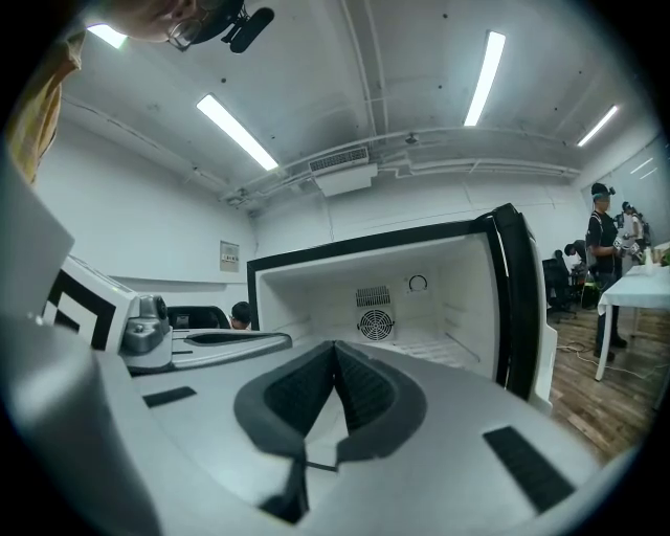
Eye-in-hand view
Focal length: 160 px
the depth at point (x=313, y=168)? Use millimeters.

Approximately 2140 mm.

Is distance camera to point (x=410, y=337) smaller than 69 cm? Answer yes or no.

Yes.

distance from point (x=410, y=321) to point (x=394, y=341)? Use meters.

Approximately 0.067 m.

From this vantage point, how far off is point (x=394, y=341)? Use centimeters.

Approximately 37.0 cm.

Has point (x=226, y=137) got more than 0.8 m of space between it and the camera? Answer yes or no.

Yes.

